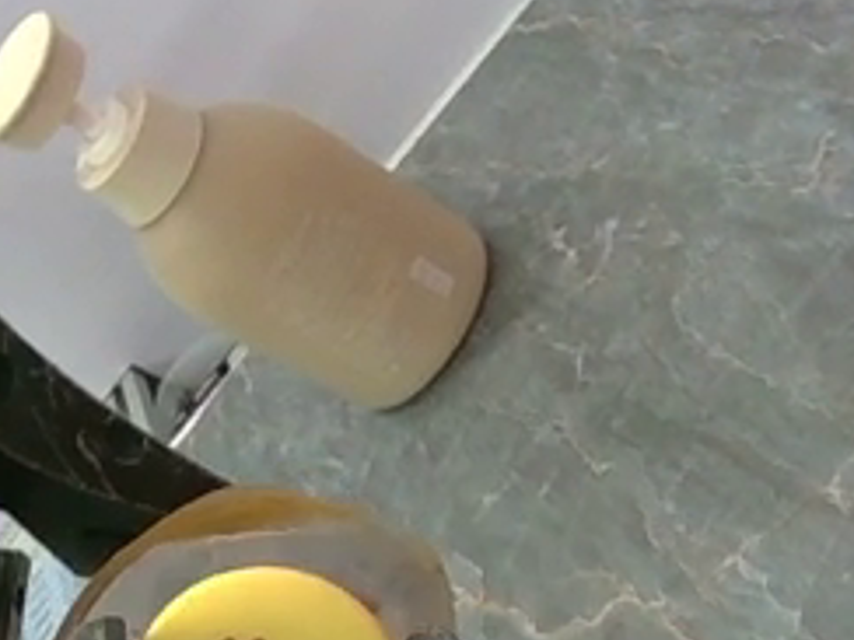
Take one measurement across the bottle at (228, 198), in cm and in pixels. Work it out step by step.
Real size ≈ 7.9 cm
Endpoints: (171, 298), (280, 110)
Size in pixels = √((280 − 171)² + (298 − 110)²) = 217 px
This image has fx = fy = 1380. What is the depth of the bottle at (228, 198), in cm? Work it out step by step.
Distance from the camera = focal length × real size ÷ size in pixels = 1380 × 7.9 ÷ 217 = 50.2 cm
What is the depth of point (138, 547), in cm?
20.4
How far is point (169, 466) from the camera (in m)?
0.25
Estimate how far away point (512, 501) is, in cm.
50.4
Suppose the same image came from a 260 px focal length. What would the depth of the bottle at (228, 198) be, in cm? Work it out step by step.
Distance from the camera = focal length × real size ÷ size in pixels = 260 × 7.9 ÷ 217 = 9.5 cm
